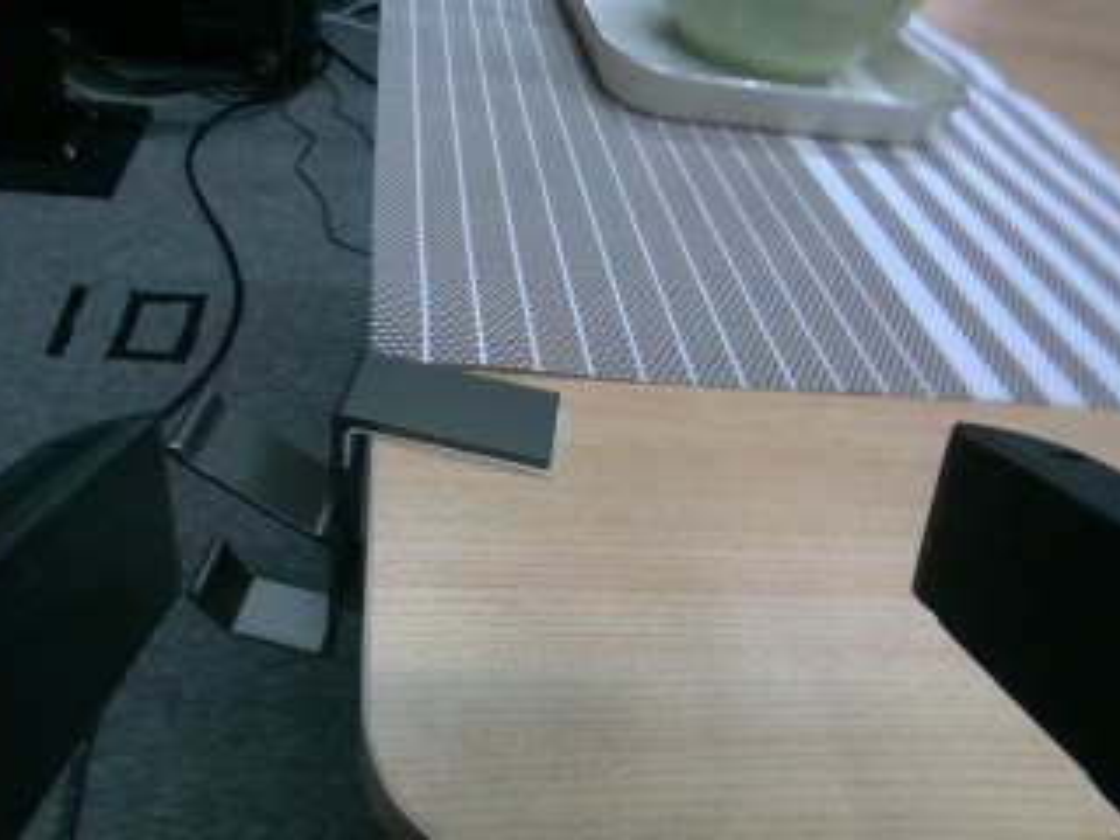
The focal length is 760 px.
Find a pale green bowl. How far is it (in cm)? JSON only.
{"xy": [778, 40], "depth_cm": 29.4}
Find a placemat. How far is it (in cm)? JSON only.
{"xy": [614, 243], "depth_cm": 22.0}
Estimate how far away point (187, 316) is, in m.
1.076
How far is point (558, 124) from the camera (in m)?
0.269
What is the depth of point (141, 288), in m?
1.098
